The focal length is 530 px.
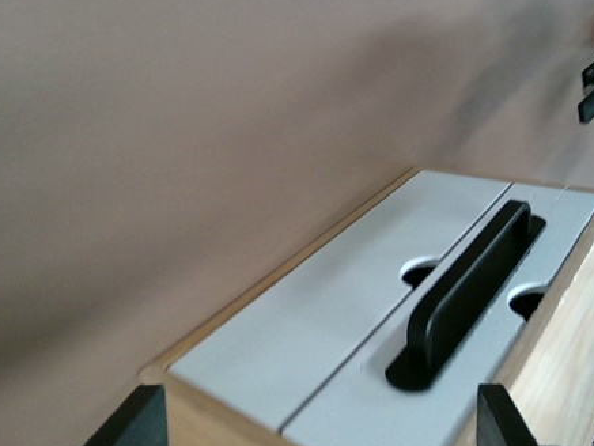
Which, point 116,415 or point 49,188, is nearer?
point 116,415

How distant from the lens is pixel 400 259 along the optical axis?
0.414 meters

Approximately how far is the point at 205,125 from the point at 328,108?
12.8 centimetres

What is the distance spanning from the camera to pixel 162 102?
331mm

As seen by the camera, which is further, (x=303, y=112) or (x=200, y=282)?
(x=303, y=112)

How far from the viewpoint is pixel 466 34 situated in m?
0.605

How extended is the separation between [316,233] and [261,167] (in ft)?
0.300

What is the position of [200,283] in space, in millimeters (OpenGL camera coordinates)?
(-66, -42, -381)

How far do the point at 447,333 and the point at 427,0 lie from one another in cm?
37.4

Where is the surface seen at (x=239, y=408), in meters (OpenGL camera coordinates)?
(-0.032, -0.107, -0.315)

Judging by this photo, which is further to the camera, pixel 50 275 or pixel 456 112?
pixel 456 112

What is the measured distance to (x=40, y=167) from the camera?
0.288 metres

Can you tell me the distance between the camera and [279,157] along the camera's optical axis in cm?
41.4

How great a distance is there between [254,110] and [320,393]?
20.1 centimetres

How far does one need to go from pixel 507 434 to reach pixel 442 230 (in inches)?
12.87

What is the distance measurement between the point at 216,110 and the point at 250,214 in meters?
0.083

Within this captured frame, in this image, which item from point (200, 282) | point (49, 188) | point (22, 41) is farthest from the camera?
point (200, 282)

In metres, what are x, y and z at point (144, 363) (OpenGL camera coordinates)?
(-0.098, -0.091, -0.359)

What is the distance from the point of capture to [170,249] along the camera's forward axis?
1.171 ft

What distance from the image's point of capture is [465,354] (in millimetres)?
306

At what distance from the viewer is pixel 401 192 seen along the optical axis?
1.691 ft

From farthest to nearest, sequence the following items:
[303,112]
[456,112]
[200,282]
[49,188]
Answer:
[456,112] > [303,112] > [200,282] > [49,188]

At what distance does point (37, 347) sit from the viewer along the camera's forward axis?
12.06 inches
